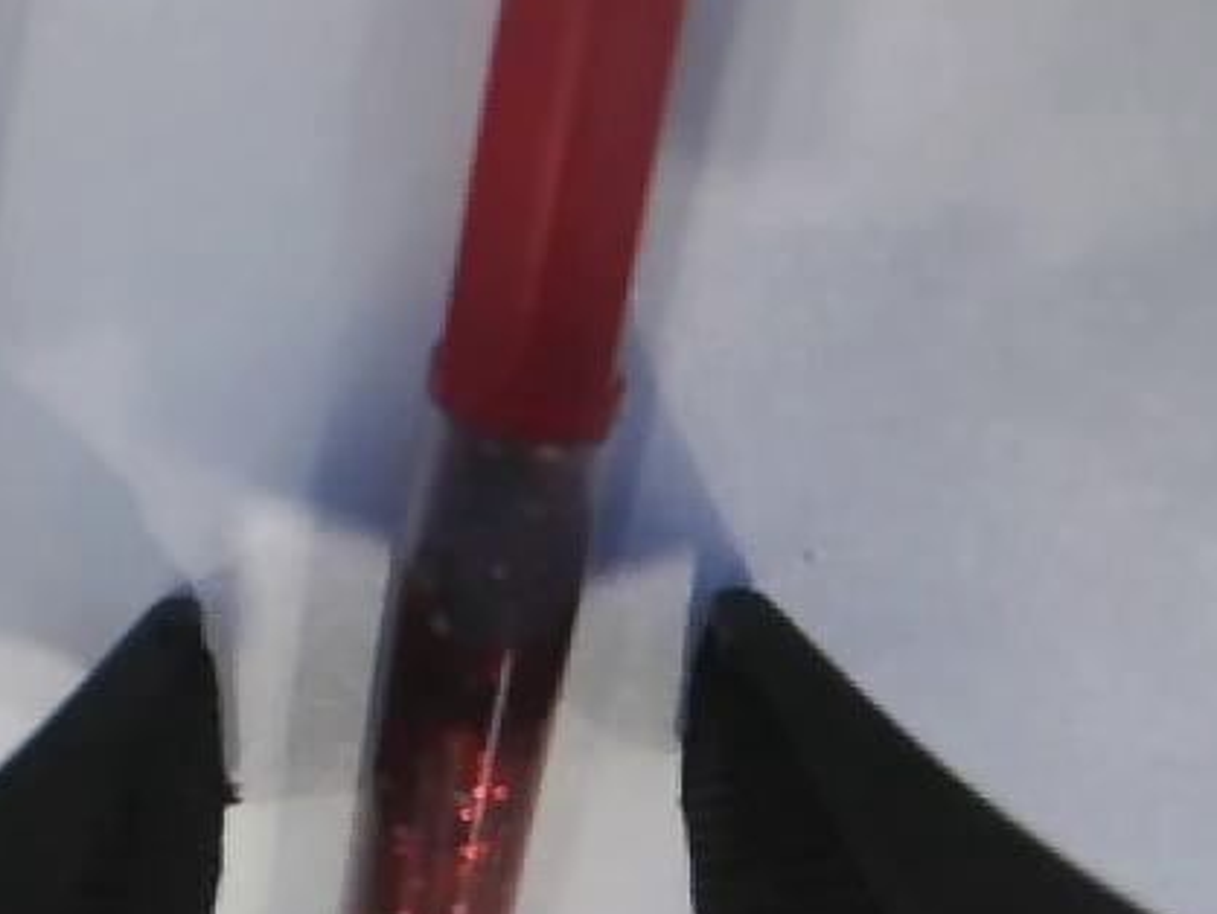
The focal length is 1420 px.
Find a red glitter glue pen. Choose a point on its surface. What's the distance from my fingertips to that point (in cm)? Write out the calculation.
Where the fingertips would meet: pixel (446, 638), depth ≈ 12.1 cm
Red glitter glue pen: pixel (528, 385), depth ≈ 9.6 cm
Ahead = object depth - fingertip depth = 9.6 - 12.1 = -2.5 cm
Right of the fingertips ≈ 0.6 cm
Down from the fingertips ≈ -2.2 cm
Distance = sqrt(ahead^2 + right^2 + down^2) = sqrt((-2.5)^2 + 0.6^2 + (-2.2)^2) = 3.4 cm
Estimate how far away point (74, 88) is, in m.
0.099
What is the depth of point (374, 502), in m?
0.113
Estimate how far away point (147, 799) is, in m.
0.092
